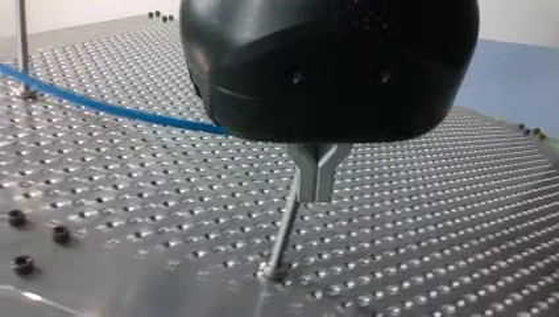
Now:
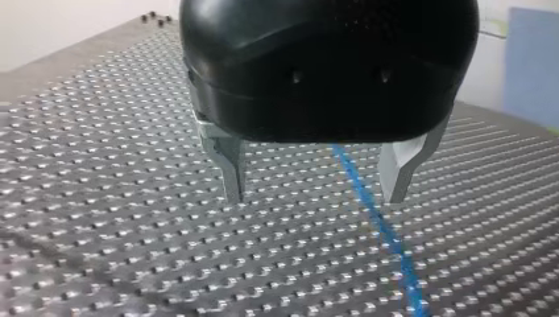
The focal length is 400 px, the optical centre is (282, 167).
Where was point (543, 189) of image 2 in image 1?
[470, 142]
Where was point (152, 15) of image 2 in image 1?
[157, 13]
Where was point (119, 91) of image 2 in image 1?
[136, 51]
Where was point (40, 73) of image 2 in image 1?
[72, 33]
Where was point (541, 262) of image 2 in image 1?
[460, 173]
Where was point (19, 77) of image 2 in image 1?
[55, 33]
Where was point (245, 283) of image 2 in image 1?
[242, 152]
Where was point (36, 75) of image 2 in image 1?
[69, 34]
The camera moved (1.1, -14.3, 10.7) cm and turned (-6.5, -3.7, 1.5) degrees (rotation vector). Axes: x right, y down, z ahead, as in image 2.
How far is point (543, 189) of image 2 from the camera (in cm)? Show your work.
Match in image 1: (470, 142)
Lens distortion: small
Without the rotation = (470, 142) rotated by (6.5, 3.7, -1.5) degrees = (504, 89)
Parallax in y = 89 - 189 = -100 px
Pixels from centre = 89 - 167 = -78 px
Depth = (focal length · move down - pixels from centre · move ahead) / parallax = (400 · (-14.3) - (-78) · 10.7) / (-100) = (-5720 - (-834.6)) / (-100) = -4885.4 / (-100) = 48.9 cm
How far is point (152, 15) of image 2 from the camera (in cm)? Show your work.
Match in image 1: (157, 13)
Lens distortion: small
Without the rotation = (157, 13) rotated by (6.5, 3.7, -1.5) degrees = (175, -35)
Parallax in y = -35 - 15 = -50 px
Pixels from centre = -35 - 167 = -202 px
Depth = (focal length · move down - pixels from centre · move ahead) / parallax = (400 · (-14.3) - (-202) · 10.7) / (-50) = (-5720 - (-2161.4)) / (-50) = -3558.6 / (-50) = 71.2 cm
